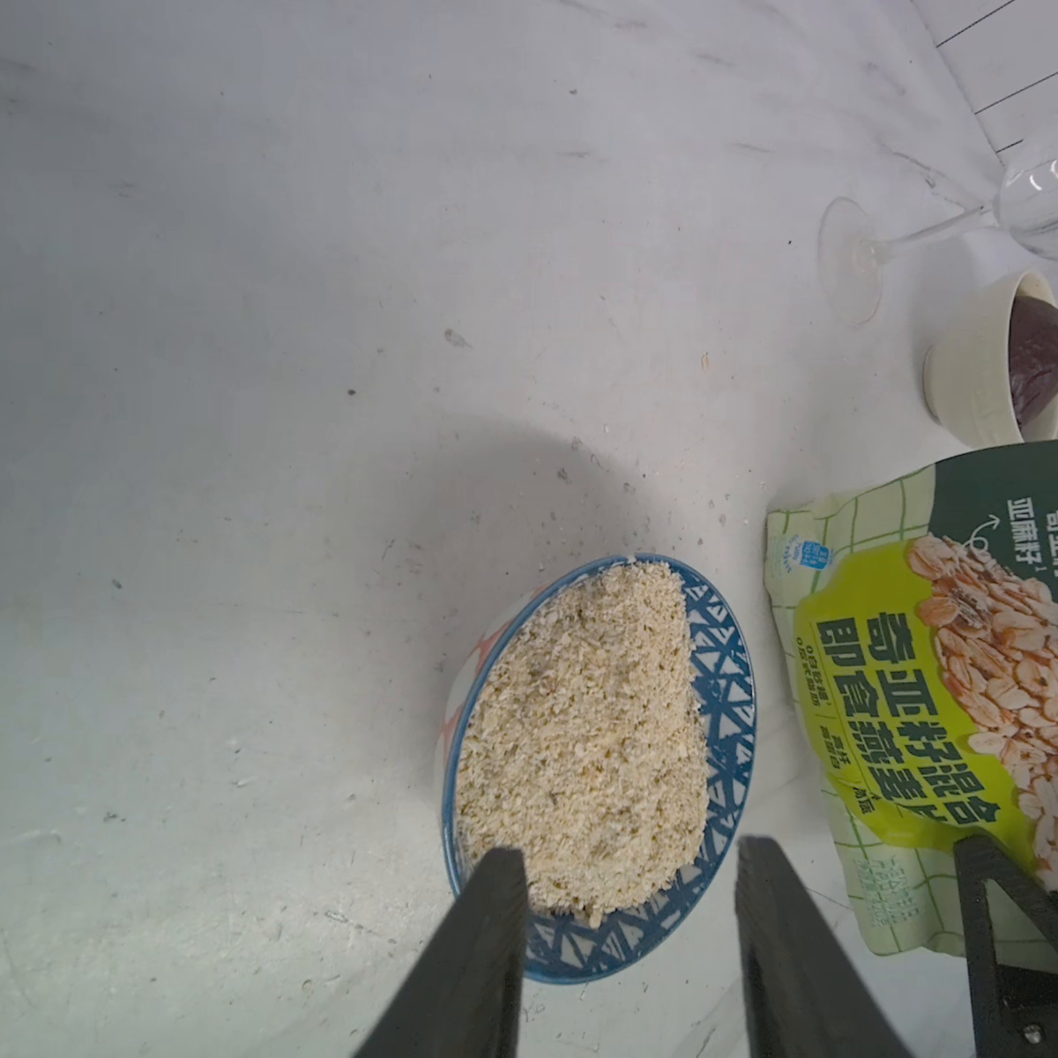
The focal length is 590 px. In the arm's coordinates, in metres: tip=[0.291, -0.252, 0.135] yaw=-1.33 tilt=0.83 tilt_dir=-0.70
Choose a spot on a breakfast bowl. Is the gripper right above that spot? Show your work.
Breakfast bowl: pixel (726, 696)
Spot straight below the gripper: (352, 699)
Gap right in the picture ≈ 0.117 m
Gap up in the picture ≈ -0.010 m
Picture right, in the arm's axes = (cos(yaw), sin(yaw)) = (cos(-1.33), sin(-1.33)) = (0.238, -0.971)
Picture up, in the arm's axes = (-sin(yaw), cos(yaw)) = (0.971, 0.238)
Move = gap right × picture right + gap up × picture up = 0.117 × (0.238, -0.971) + (-0.010) × (0.971, 0.238) = (0.018, -0.116) m
Goal = tip + move = (0.291, -0.252) + (0.018, -0.116) = (0.309, -0.368) m
Distance to move = √(0.018² + (-0.116)²) = 0.117 m
Lined up (within 0.02 m)? 0.117 ≥ 0.02, so no
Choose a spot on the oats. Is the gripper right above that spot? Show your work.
Oats: pixel (585, 733)
Spot straight below the gripper: (352, 699)
Gap right in the picture ≈ 0.046 m
Gap up in the picture ≈ -0.006 m
Picture right, in the arm's axes = (cos(yaw), sin(yaw)) = (cos(-1.33), sin(-1.33)) = (0.238, -0.971)
Picture up, in the arm's axes = (-sin(yaw), cos(yaw)) = (0.971, 0.238)
Move = gap right × picture right + gap up × picture up = 0.046 × (0.238, -0.971) + (-0.006) × (0.971, 0.238) = (0.005, -0.046) m
Goal = tip + move = (0.291, -0.252) + (0.005, -0.046) = (0.296, -0.298) m
Distance to move = √(0.005² + (-0.046)²) = 0.046 m
Lined up (within 0.02 m)? 0.046 ≥ 0.02, so no
